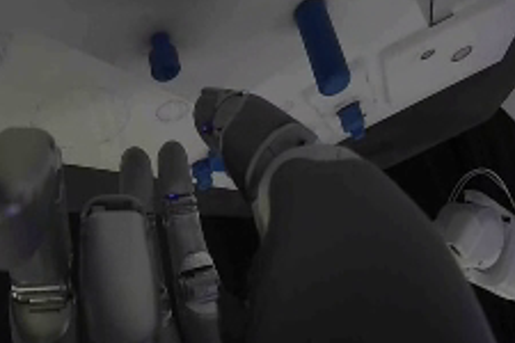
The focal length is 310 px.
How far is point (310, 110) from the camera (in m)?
0.27
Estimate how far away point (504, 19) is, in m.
0.21
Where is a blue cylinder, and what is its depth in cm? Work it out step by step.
Position in the image: (319, 40)
Edge pixels: (306, 1), (338, 92)
Size in pixels = sqrt((338 - 306)^2 + (92 - 1)^2) = 96 px
True size: about 3.8 cm
Depth = focal length * true size / size in pixels = 310 * 3.8 / 96 = 12.3 cm
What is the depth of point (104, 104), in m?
0.16
